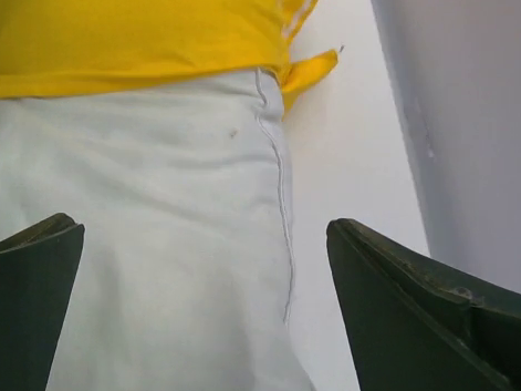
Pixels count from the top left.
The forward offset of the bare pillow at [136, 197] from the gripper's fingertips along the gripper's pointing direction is 7 centimetres.
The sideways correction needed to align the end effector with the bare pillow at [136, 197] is 4 centimetres left.
